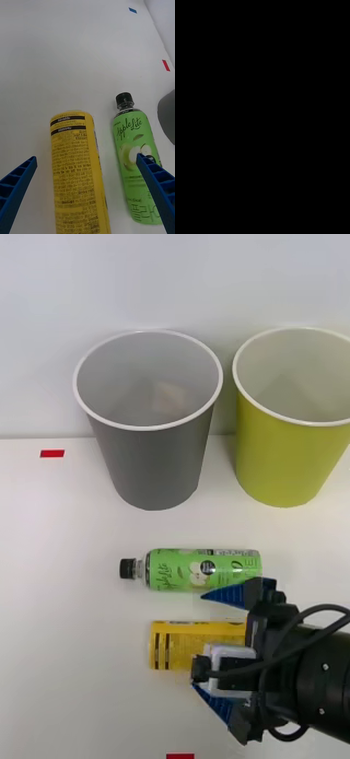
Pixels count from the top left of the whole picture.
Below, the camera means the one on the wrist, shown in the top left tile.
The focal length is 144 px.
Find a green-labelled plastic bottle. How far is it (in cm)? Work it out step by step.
Pixel: (136, 146)
Edge pixels: (125, 92), (152, 224)
Apparent span = √((152 - 125)² + (224 - 92)²) = 135 px
Physical span ≈ 20.2 cm
Depth = focal length · physical span / apparent span = 144 · 20.2 / 135 = 21.5 cm
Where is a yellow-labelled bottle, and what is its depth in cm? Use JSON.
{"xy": [74, 164], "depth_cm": 16.2}
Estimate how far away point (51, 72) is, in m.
0.274
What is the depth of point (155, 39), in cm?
51.8
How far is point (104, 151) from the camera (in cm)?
25.5
